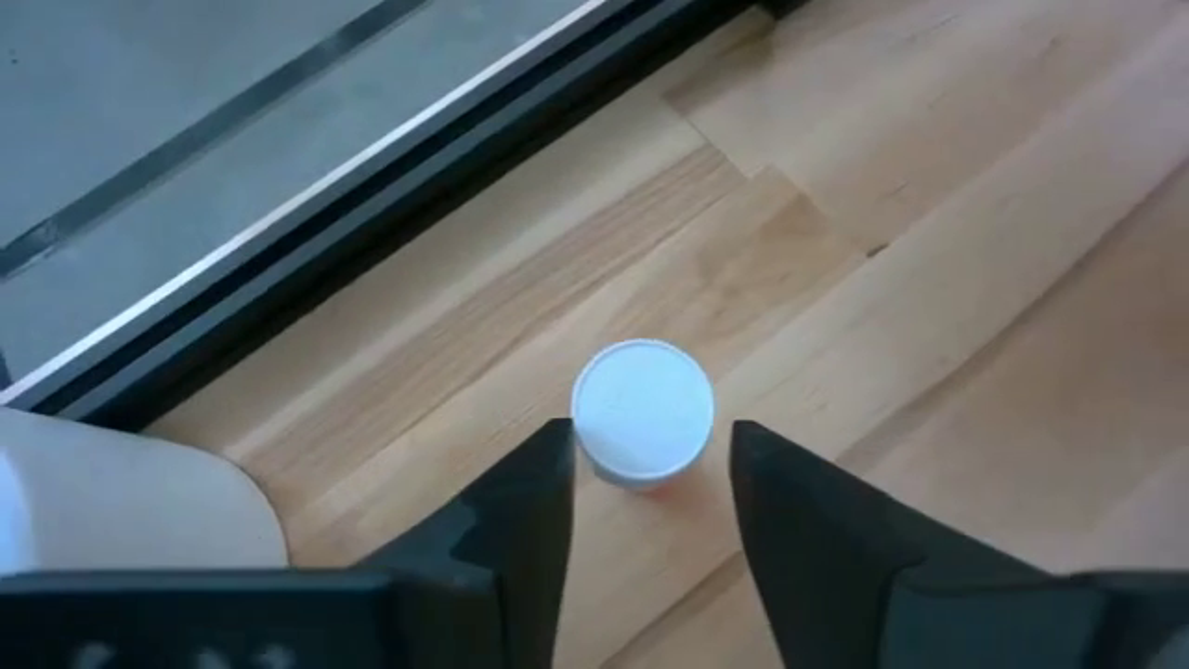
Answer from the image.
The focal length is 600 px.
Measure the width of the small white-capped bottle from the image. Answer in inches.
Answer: 0.9
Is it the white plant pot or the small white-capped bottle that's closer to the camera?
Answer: small white-capped bottle
